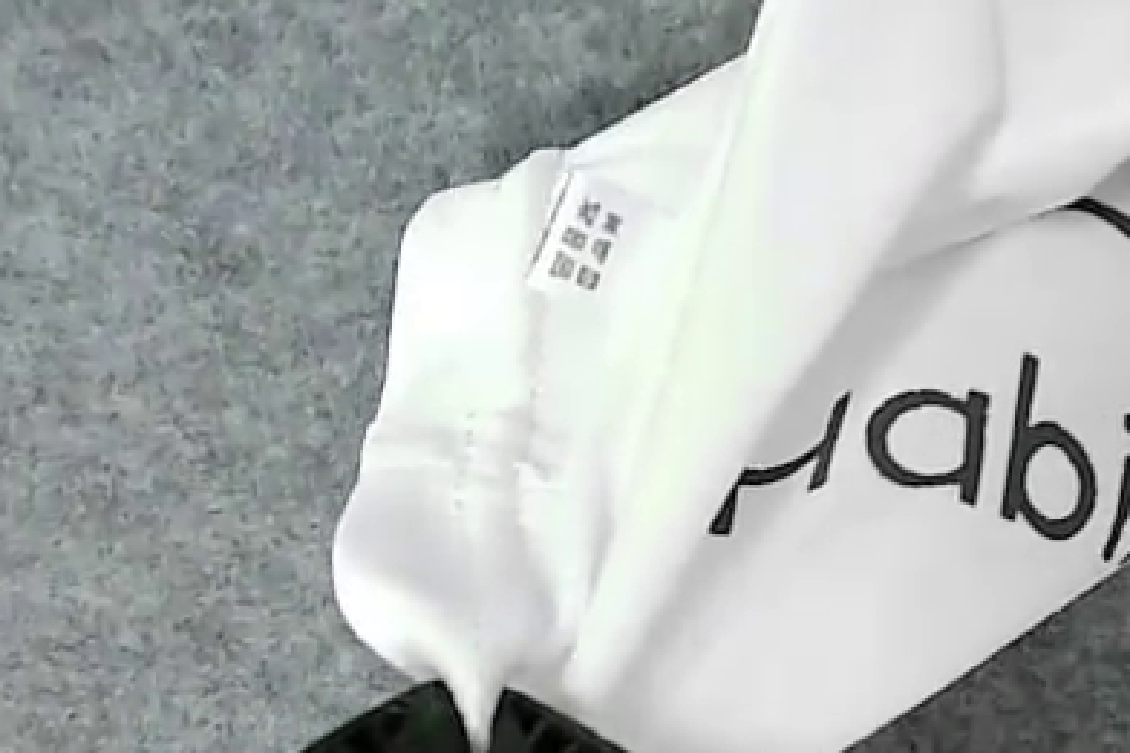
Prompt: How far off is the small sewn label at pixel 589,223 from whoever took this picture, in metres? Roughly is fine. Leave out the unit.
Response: 0.17

